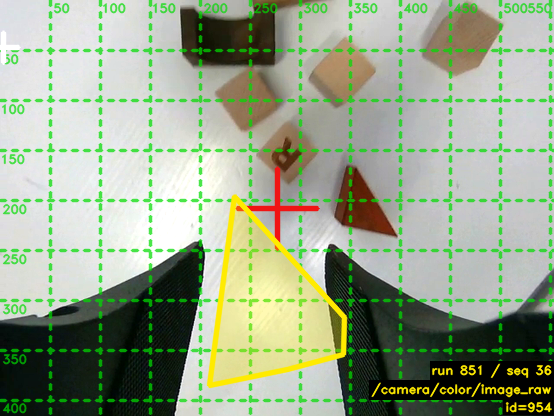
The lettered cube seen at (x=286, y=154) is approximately 1.2 in in width.
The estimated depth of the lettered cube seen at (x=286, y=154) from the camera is 8.9 in.
